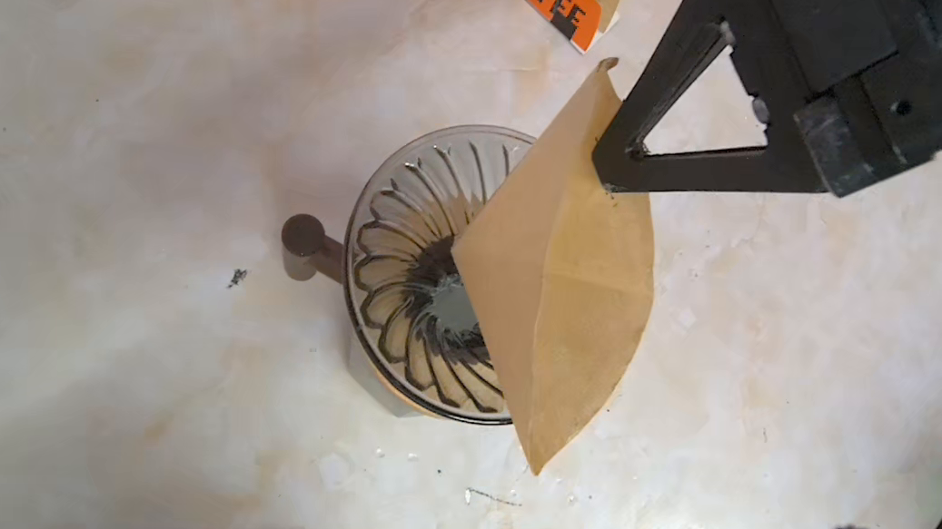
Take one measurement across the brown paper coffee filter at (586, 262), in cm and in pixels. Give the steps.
True span ~ 7.0 cm
Edge pixels: (468, 291), (653, 247)
Span in the image = sqrt((653 - 468)**2 + (291 - 247)**2) = 190 px
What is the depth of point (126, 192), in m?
0.353
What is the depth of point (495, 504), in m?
0.361
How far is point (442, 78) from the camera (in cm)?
44.0
